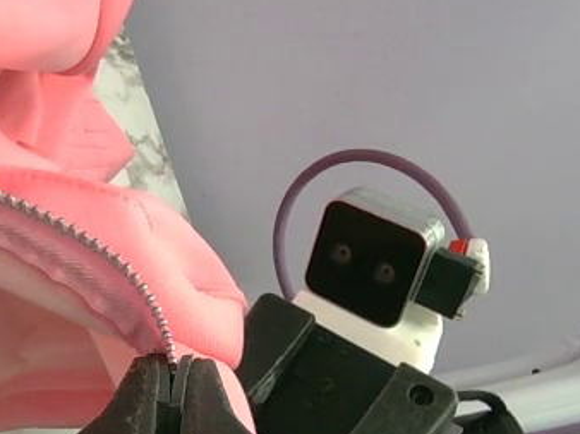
**Let me know the depth of the point at (102, 325).**
15.1 cm

**Let me know the depth of the point at (223, 163).**
78.4 cm

**Let me know the depth of the point at (356, 192).**
26.7 cm

**Let me know the depth of the point at (316, 316).**
25.9 cm

**Let me know the depth of the point at (198, 21).**
75.4 cm

